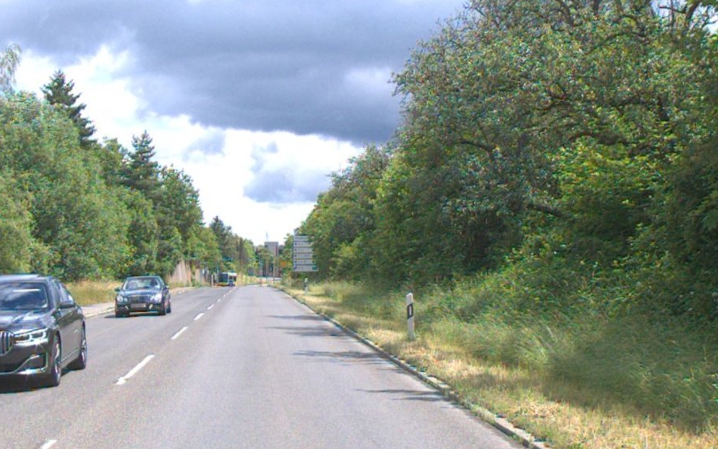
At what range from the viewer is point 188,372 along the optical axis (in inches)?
770

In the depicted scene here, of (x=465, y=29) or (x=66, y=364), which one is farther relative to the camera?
(x=465, y=29)

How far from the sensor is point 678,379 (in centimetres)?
1419

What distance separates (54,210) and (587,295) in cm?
4774

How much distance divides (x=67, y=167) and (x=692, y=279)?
179ft

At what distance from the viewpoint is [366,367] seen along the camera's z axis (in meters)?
21.0

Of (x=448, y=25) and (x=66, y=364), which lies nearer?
(x=66, y=364)

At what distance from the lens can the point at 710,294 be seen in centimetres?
1944

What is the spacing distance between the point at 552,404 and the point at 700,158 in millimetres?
7102

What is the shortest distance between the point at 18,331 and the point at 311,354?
8.15 m

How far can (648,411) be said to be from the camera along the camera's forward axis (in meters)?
14.5

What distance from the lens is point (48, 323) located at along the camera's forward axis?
17725 mm

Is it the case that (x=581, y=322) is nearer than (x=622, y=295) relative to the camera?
Yes

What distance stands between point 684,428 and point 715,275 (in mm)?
7171

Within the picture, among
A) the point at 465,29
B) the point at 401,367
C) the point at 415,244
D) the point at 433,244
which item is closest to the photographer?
the point at 401,367

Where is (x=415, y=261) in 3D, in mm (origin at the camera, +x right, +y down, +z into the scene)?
(2270, 1415, 51905)

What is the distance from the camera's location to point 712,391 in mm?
13592

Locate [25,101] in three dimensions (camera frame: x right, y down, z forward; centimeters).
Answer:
(-1877, -659, 7167)

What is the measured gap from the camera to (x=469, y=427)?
1309 cm

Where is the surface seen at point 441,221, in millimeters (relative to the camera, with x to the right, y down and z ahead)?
(3074, -81, 48248)

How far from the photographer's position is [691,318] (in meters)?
20.0

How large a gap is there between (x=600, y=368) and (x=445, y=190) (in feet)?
87.7

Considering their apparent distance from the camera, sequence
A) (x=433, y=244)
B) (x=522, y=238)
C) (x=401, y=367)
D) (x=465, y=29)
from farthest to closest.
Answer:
(x=433, y=244) → (x=522, y=238) → (x=465, y=29) → (x=401, y=367)
